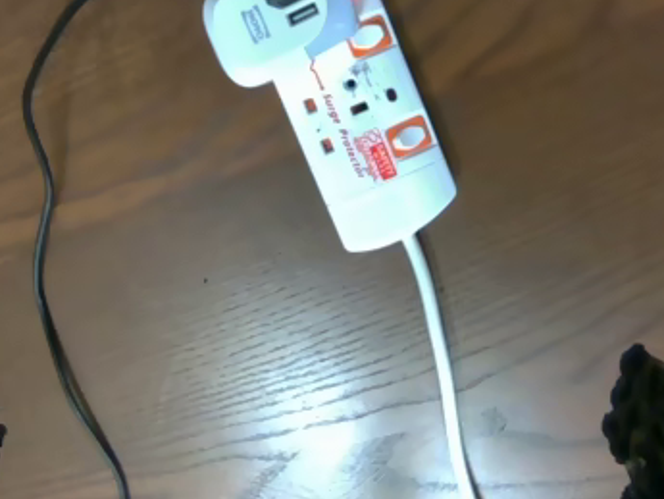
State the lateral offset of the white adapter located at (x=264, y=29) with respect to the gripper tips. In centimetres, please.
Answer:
0.6 centimetres left
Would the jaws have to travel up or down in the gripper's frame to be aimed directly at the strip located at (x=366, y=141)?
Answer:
down
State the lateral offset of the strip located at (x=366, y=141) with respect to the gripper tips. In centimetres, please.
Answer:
4.5 centimetres right
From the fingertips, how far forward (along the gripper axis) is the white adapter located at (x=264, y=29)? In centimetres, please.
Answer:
around 21.6 centimetres
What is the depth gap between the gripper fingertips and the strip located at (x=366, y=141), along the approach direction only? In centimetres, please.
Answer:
around 22.8 centimetres
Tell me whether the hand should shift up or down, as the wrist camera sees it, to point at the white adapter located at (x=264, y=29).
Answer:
up
